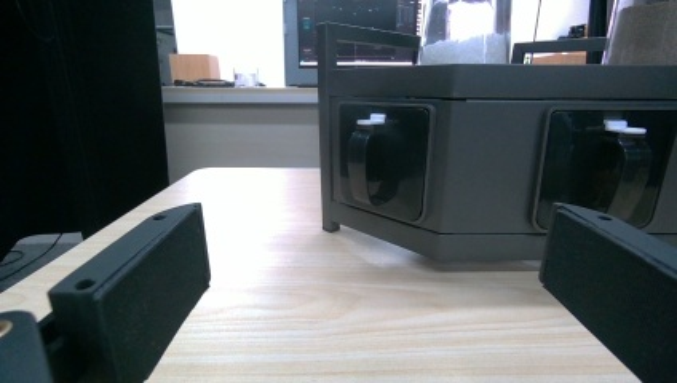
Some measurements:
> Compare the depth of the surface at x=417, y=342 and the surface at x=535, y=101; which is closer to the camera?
The surface at x=417, y=342 is nearer the lens.
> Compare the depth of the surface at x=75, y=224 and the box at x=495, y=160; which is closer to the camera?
The box at x=495, y=160 is nearer the lens.
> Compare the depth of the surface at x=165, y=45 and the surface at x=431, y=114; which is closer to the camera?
The surface at x=431, y=114 is nearer the lens.
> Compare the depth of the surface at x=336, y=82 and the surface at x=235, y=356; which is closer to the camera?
The surface at x=235, y=356 is nearer the lens.
